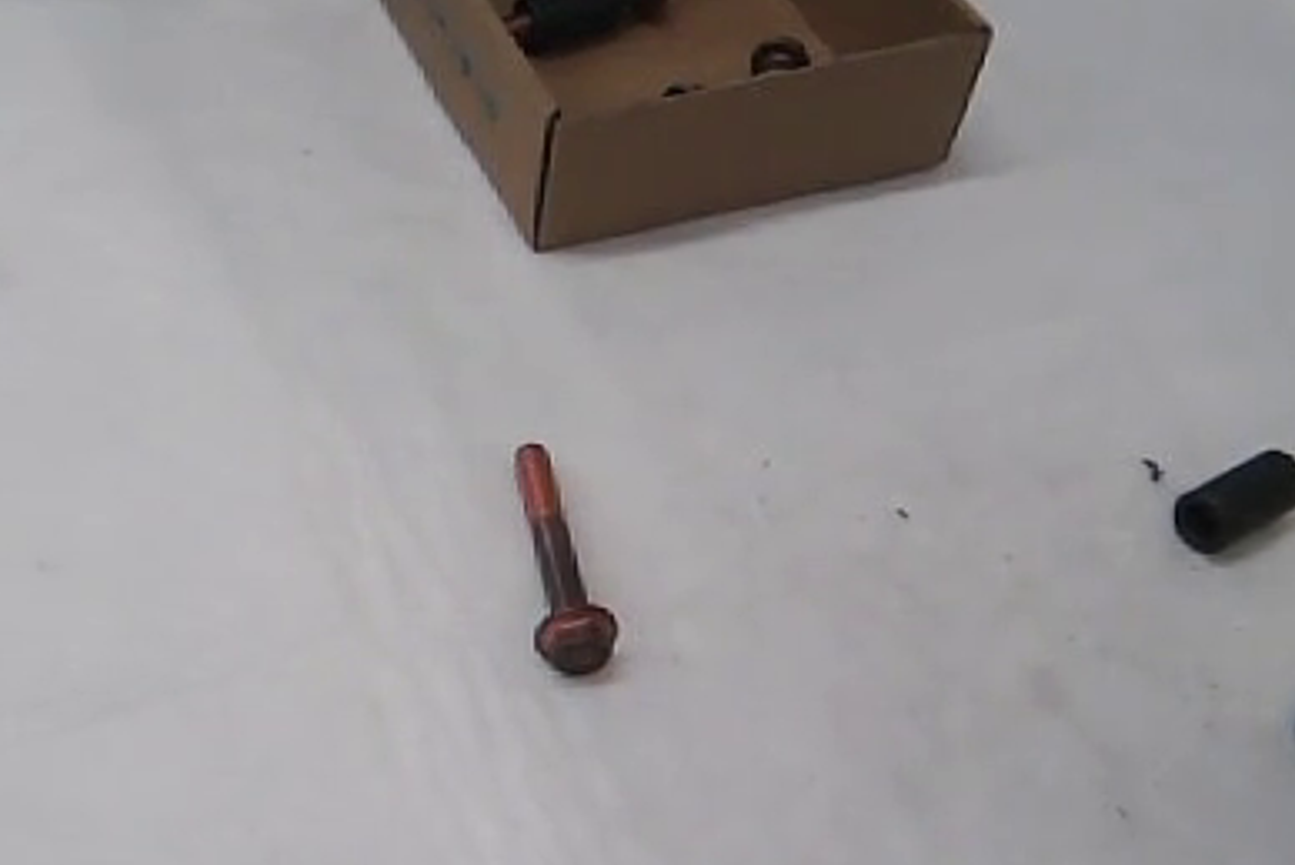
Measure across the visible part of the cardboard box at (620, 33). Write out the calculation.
Real size ≈ 17.5 cm
Opposite edges: (412, 51), (968, 4)
Apparent size = √((968 - 412)² + (51 - 4)²) = 558 px
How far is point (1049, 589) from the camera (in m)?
0.429
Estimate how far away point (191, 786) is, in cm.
36.5
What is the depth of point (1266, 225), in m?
0.540
